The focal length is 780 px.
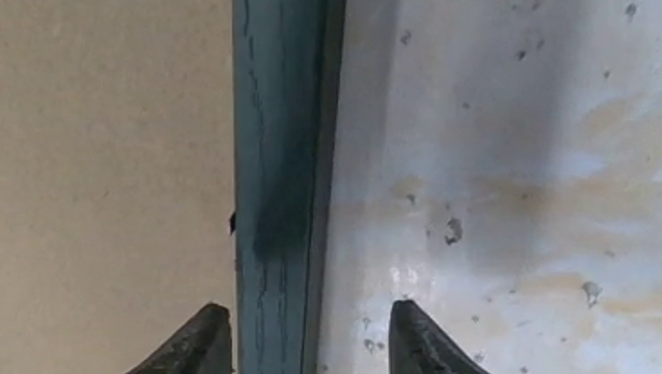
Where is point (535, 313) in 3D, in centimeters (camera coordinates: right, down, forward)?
(4.3, 2.6, 16.1)

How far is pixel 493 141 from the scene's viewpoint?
14.1cm

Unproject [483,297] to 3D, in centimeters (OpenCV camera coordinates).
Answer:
(3.2, 2.3, 16.3)

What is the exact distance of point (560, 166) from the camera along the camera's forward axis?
14.0 cm

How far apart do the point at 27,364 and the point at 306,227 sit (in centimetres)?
11.6

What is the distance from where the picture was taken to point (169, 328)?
19.4 centimetres

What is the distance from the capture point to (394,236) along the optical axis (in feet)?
0.52

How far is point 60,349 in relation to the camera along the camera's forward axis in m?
0.21

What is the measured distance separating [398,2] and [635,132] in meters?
0.05

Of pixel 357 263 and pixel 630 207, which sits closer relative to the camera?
pixel 630 207

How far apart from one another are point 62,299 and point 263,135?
0.09 meters

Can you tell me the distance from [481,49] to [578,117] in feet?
0.07

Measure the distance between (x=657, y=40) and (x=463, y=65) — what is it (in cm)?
3.1

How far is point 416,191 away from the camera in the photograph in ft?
0.50

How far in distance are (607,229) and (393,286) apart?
1.83 inches

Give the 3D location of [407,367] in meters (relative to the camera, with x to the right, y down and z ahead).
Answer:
(0.011, 0.026, 0.113)

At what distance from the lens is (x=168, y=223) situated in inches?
6.81

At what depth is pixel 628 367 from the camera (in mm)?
163

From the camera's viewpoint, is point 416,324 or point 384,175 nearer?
point 416,324

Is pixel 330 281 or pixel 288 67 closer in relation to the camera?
pixel 288 67

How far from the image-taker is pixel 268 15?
0.416 feet
